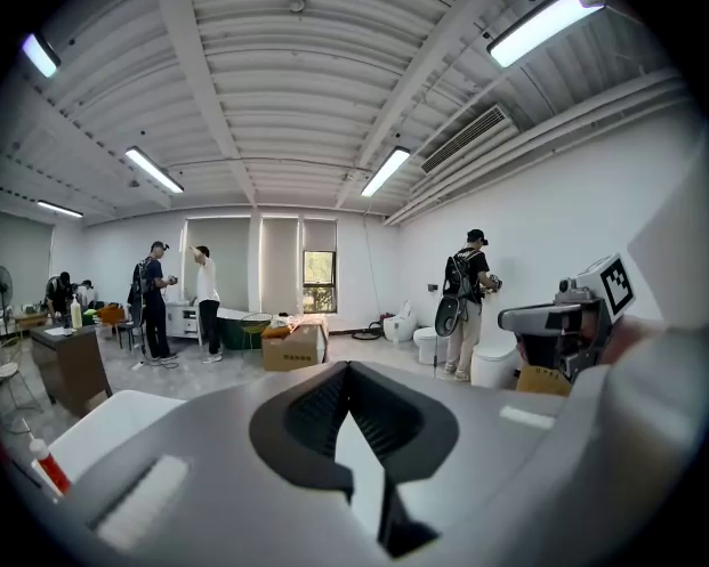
the point at column 296, row 202 observed depth ... 3.2 metres
measured depth of the point at column 319, row 266 ... 3.9 metres
the point at column 426, row 243 vs the point at column 461, row 147 nearer ... The point at column 461, row 147
sensor-to-point at column 472, row 207 distance ... 2.3 metres
distance from camera to the point at column 231, row 302 ... 3.1 metres
spatial distance the point at column 296, row 202 to the point at column 231, row 302 ... 2.5 metres
